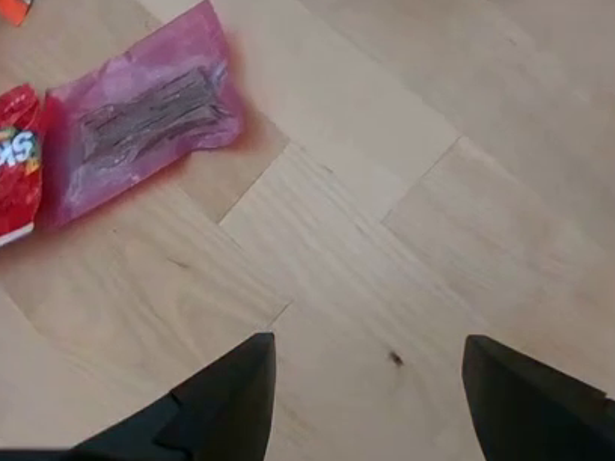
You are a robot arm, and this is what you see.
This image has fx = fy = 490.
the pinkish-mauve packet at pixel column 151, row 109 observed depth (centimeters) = 21.5
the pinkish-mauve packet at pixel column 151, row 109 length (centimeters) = 9.4
